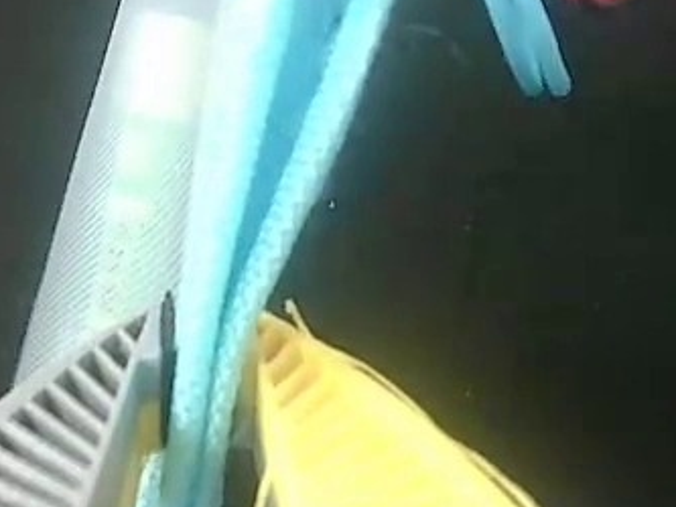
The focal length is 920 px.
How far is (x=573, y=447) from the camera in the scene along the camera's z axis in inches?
9.96

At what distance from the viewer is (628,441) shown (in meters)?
0.252

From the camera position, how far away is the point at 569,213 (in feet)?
0.958

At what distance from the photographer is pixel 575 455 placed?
252 mm

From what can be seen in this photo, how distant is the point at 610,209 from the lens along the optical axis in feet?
0.954

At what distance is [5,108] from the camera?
0.358m

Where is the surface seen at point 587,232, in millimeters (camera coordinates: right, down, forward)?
(75, -7, 288)

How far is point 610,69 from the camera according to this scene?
0.318 meters

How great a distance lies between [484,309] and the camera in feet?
0.915

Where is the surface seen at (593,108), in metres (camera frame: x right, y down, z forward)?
(0.084, -0.048, 0.311)

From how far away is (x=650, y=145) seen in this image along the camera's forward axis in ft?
0.984

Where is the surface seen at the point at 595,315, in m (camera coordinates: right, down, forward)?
(0.073, 0.017, 0.273)
